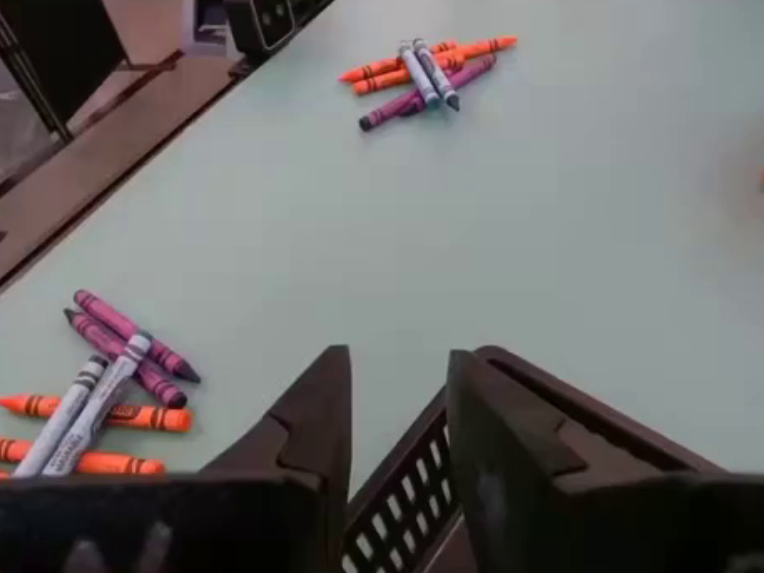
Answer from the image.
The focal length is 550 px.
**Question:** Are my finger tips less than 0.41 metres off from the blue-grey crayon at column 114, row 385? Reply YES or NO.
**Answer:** YES.

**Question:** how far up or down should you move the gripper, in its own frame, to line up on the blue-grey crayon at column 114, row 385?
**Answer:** 0.067 metres down.

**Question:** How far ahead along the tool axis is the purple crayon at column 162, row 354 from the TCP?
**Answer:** 0.122 metres.

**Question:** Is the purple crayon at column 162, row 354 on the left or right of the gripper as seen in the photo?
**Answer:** Left.

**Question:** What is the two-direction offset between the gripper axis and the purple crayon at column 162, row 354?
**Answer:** 0.093 metres left, then 0.062 metres down.

